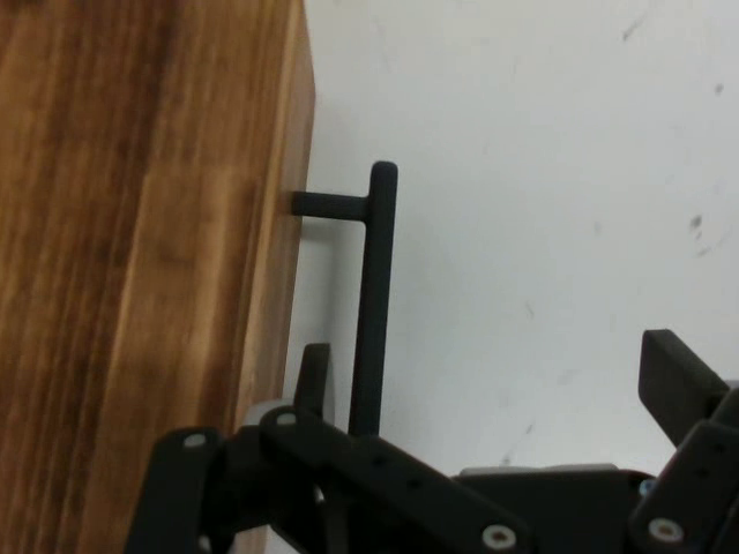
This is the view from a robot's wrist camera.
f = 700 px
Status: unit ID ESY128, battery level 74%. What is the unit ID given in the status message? The unit ID is ESY128.
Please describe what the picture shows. The picture shows a black two-fingered gripper beside a brown wooden object with a black bar handle, above a white surface with dark marks.
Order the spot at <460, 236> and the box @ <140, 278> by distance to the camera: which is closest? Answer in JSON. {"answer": "box @ <140, 278>"}
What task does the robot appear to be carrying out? Apparently grasping a handle
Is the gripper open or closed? Open
